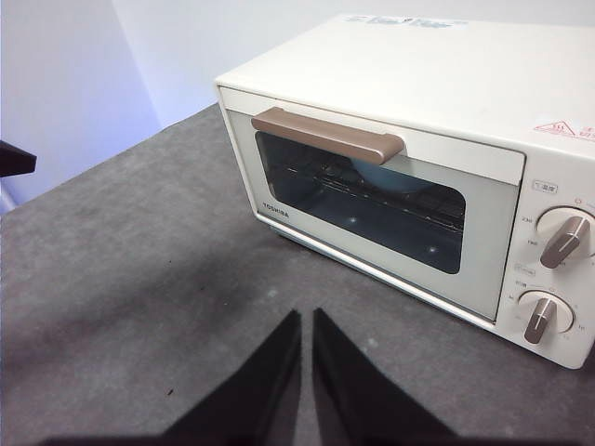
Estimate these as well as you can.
**Question:** Estimate the depth separation of the spot at (x=244, y=81) relative to the spot at (x=470, y=77). (Unit: centimetres) Just the number.
**Answer:** 7.1

**Question:** Which of the spot at (x=518, y=18) or the spot at (x=472, y=111) is the shorter distance from the camera?
**Answer:** spot at (x=472, y=111)

**Question:** Where along the depth axis is the spot at (x=359, y=322), counting from the camera? (Unit: centimetres) Just the number.
**Answer:** 40.5

**Question:** Of the spot at (x=350, y=136) and the spot at (x=314, y=251), which has the smaller depth?
**Answer:** spot at (x=350, y=136)

**Question:** need distance the spot at (x=472, y=111) to the spot at (x=359, y=322)
(Unit: centimetres) Just the number.
**Answer:** 22.2

